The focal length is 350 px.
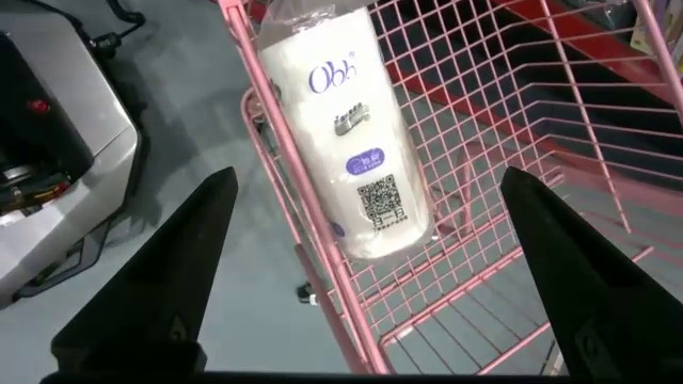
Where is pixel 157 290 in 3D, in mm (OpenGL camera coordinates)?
(-39, -21, -75)

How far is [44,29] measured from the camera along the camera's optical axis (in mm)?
642

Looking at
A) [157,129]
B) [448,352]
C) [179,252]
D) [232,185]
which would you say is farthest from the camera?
[448,352]

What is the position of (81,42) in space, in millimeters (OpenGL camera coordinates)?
(-490, 288, -659)

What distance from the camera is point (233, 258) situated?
97.4cm

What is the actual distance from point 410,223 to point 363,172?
2.05 inches

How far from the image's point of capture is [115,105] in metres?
0.68

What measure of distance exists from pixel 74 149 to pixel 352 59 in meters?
0.69

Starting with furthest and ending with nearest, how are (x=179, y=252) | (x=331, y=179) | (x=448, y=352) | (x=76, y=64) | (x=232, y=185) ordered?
(x=448, y=352) → (x=76, y=64) → (x=331, y=179) → (x=232, y=185) → (x=179, y=252)

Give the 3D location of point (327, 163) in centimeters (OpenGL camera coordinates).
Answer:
(-0.8, 1.9, -22.9)

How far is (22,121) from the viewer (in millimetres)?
642

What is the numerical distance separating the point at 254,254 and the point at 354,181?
0.81 metres

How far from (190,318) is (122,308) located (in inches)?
0.81

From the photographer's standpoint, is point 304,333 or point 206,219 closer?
point 206,219

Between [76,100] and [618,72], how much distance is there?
38.65 inches

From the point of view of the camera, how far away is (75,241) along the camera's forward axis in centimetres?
71.1

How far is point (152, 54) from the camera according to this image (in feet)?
2.86

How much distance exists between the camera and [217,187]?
10.9 cm

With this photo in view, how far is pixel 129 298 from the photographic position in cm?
7.2

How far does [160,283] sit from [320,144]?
158 mm

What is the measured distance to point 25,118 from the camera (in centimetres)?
64.3

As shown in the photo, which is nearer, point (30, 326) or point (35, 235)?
point (35, 235)

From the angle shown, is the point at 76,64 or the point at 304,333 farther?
the point at 304,333
